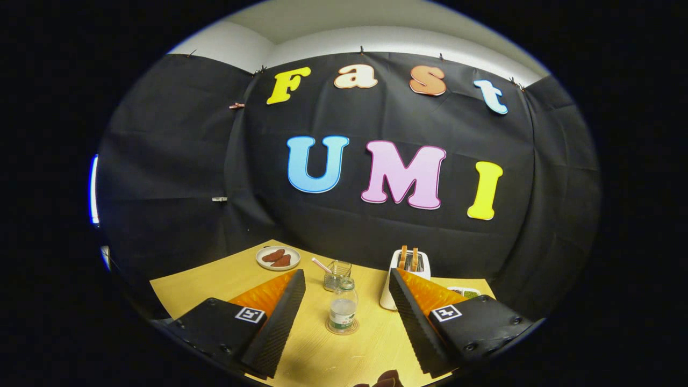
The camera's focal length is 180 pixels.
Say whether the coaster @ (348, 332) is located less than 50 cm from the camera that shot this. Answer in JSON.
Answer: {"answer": true}
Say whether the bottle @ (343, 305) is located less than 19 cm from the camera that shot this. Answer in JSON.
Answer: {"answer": false}
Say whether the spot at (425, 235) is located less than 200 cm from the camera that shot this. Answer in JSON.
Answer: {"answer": true}
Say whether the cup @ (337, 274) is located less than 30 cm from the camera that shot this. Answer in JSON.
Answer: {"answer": false}
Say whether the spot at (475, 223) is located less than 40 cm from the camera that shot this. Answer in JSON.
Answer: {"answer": false}
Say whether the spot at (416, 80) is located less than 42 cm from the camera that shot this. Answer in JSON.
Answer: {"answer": false}
